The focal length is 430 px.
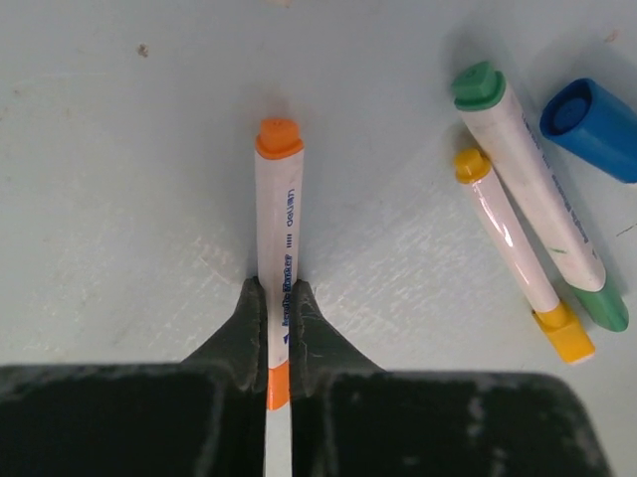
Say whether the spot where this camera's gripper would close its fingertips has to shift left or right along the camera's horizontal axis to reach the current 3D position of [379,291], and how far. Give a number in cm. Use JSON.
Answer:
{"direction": "right", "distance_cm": 3.5}

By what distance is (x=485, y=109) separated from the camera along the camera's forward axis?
0.107 meters

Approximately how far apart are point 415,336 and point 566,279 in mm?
58

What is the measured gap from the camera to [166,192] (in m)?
0.124

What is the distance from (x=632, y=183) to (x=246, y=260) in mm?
115

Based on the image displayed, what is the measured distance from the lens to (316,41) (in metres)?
0.103

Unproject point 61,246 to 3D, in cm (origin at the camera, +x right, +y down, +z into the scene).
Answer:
(-8.3, 0.3, 13.2)

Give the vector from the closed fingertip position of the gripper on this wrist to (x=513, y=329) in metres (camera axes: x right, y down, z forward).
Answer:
(0.092, 0.019, 0.031)

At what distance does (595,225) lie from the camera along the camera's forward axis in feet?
0.490

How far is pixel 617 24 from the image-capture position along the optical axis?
4.32 inches

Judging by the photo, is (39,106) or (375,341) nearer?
(39,106)

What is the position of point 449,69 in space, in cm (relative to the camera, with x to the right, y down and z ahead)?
(3.3, -4.3, 11.1)

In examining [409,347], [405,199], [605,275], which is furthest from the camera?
[409,347]

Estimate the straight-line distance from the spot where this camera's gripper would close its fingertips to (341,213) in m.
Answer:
0.036

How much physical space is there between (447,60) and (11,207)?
0.130 meters

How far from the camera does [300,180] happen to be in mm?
116

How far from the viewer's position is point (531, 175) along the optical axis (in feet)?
0.396

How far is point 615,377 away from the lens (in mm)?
209

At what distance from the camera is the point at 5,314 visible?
0.483 ft

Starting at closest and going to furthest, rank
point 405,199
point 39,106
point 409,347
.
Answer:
point 39,106 → point 405,199 → point 409,347

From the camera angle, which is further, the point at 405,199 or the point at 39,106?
the point at 405,199

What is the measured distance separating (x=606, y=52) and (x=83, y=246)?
0.159 m

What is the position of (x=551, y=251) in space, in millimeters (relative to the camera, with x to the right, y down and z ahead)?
(76, 4, 146)

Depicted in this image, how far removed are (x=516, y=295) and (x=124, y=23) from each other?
6.17 inches

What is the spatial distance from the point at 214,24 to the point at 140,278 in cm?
8.6

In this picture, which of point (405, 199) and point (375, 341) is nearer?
point (405, 199)

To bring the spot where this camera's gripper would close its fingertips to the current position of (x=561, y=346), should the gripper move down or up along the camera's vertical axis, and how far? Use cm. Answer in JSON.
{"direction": "down", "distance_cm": 2.3}
